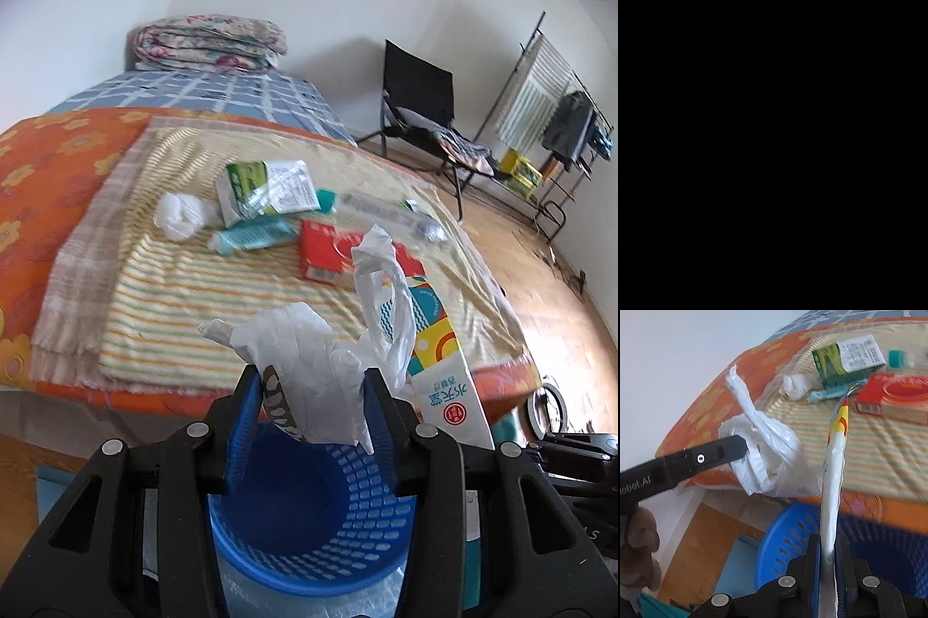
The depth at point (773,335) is 109 cm.
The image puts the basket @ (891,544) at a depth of 37 cm.
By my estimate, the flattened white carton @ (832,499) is 11 cm from the camera.
